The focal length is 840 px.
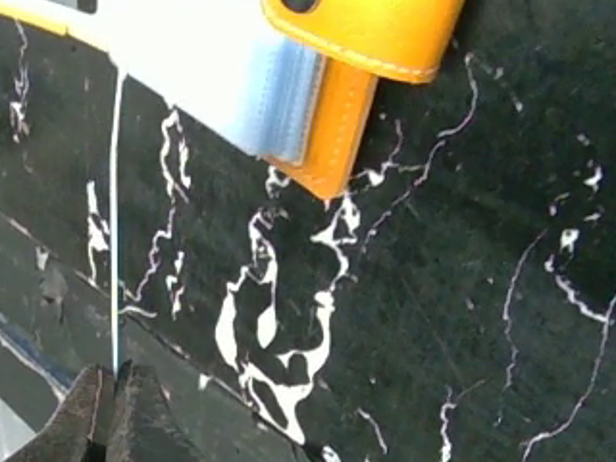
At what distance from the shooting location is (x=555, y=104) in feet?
0.531

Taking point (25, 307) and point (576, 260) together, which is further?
point (25, 307)

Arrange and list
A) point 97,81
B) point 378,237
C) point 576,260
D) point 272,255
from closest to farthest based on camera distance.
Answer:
point 576,260 < point 378,237 < point 272,255 < point 97,81

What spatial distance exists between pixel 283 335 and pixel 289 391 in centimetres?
1.9

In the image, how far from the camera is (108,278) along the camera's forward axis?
290mm

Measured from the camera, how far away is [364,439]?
0.232m

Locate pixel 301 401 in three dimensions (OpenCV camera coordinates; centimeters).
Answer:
(-0.3, 5.0, 24.3)

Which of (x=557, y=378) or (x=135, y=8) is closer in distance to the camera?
(x=557, y=378)

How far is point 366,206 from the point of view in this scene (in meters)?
0.200

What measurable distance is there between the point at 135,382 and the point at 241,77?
0.085 meters

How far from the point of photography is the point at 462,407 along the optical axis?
204mm

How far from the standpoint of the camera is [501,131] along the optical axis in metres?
0.171

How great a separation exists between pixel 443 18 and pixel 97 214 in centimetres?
15.8

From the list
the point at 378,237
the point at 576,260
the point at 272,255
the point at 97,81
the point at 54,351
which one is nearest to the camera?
the point at 576,260

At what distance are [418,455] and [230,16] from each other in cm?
11.9

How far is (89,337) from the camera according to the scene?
0.318m

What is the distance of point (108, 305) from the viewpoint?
29.8 centimetres

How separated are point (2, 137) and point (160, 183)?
91 millimetres

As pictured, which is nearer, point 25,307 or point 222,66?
point 222,66

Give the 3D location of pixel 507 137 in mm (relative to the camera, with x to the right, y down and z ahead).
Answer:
(37, -18, 171)

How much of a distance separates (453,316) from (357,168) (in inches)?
1.57

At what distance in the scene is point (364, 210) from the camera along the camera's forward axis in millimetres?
201

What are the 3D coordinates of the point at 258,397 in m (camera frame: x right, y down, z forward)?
(-0.016, 0.051, 0.257)
